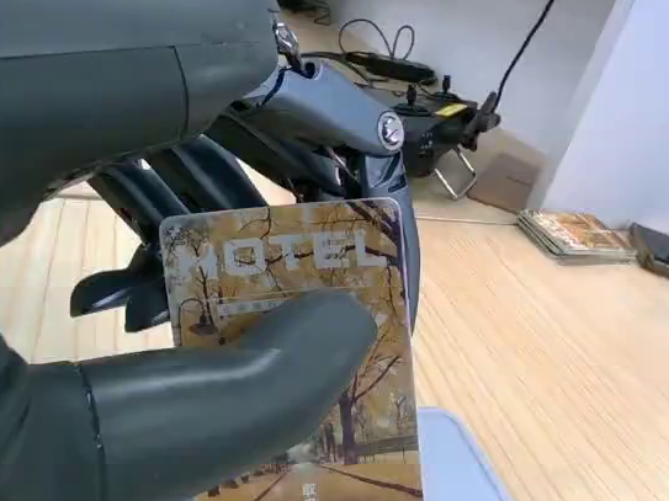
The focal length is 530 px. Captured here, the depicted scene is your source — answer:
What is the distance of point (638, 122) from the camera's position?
424 mm

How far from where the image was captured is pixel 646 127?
428 millimetres

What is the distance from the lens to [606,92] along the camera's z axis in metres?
0.401

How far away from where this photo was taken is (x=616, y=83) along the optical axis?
0.400m

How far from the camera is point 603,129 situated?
16.45 inches

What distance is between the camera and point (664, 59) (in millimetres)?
400

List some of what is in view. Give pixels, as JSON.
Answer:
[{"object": "card", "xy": [376, 395]}]

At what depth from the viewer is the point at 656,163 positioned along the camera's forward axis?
0.450 metres

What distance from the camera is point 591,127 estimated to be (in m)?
0.413
